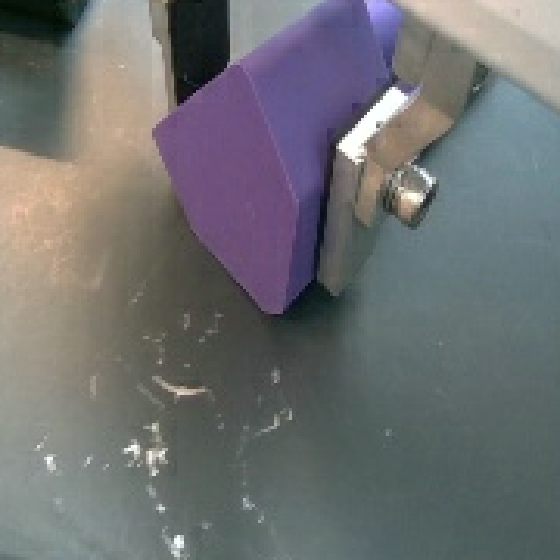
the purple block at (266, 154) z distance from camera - 11.3 centimetres
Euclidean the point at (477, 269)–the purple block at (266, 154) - 8.3 centimetres
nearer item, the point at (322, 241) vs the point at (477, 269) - the point at (322, 241)
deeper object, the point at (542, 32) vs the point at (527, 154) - the point at (527, 154)
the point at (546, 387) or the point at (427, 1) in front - the point at (427, 1)
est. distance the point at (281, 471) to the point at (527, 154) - 13.4 centimetres
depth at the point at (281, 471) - 12.1 centimetres
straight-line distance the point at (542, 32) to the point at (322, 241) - 7.2 centimetres
